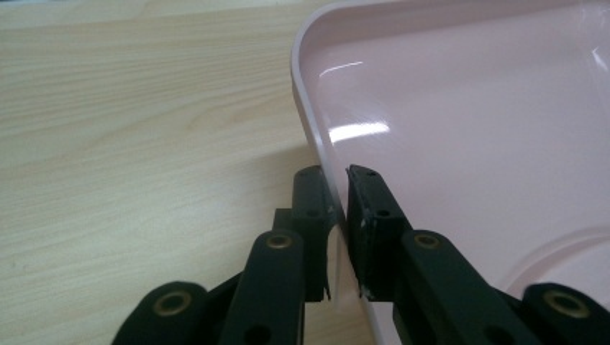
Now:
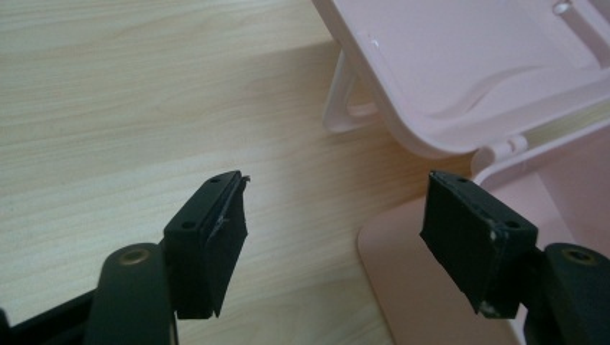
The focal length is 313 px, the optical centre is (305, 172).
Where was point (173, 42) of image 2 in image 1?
[155, 149]
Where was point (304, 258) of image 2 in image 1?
out of view
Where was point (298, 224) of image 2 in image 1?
out of view
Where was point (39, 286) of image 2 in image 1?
out of view
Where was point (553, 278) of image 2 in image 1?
on the gripper
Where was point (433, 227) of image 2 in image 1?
on the gripper
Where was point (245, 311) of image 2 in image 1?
out of view
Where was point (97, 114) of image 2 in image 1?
[66, 244]
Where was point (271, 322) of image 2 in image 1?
out of view
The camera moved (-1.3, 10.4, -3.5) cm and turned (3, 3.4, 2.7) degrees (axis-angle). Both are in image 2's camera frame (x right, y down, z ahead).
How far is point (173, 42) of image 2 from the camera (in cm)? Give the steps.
Match in image 1: (155, 149)
Lens distortion: small
With the camera's turn undone = (155, 149) rotated by (-3, -3.4, -2.7) degrees = (131, 173)
Shift in y = 173 - 42 = 131 px
Pixels from centre = 173 - 172 = 1 px
Depth = (focal length × move down - pixels from centre × move ahead) / shift = (313 × 10.4 - 1 × (-3.5)) / 131 = (3255.2 - (-3.5)) / 131 = 3258.7 / 131 = 24.9 cm
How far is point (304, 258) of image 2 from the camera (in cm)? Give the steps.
Match in image 1: out of view, so can't triangulate
Depth by eye ≈ 22.8 cm
